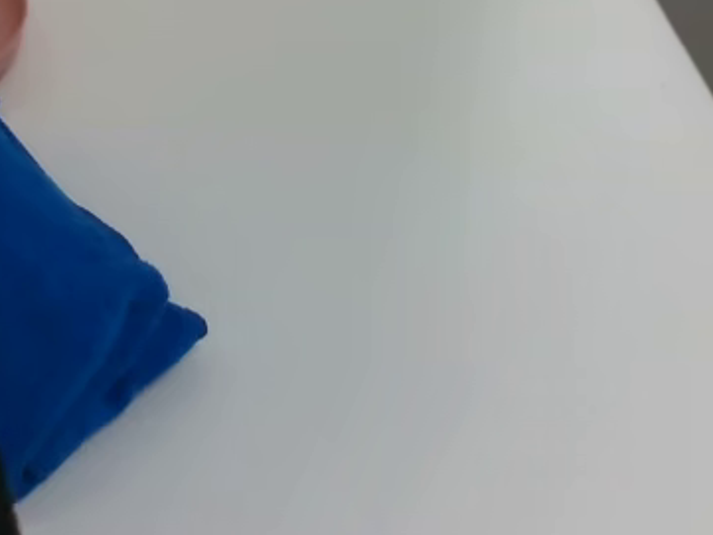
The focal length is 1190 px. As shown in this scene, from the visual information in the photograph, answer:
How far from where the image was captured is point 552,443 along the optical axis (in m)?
0.41

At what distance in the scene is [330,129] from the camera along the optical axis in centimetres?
49.6

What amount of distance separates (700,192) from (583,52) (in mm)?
91

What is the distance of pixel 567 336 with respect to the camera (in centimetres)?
43.6

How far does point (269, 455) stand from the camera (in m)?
0.41

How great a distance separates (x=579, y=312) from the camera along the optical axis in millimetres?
442

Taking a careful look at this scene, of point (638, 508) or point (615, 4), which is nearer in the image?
point (638, 508)

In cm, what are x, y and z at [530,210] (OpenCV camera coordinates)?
(7.0, -2.3, 47.3)

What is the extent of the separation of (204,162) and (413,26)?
0.12 metres

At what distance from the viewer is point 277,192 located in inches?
18.73

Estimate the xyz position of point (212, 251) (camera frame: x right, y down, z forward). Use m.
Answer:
(-0.055, -0.006, 0.457)

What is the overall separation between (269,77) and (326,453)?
18.1 centimetres

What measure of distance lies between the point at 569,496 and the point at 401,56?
0.716ft

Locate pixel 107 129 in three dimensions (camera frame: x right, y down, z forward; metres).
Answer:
(-0.103, -0.057, 0.493)

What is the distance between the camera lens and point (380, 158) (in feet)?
1.60

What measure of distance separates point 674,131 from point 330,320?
0.17m

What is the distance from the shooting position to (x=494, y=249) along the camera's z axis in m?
0.46

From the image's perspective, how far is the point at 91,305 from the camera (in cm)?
38.4

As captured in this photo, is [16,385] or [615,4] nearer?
[16,385]

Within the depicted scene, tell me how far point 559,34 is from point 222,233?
0.612 feet
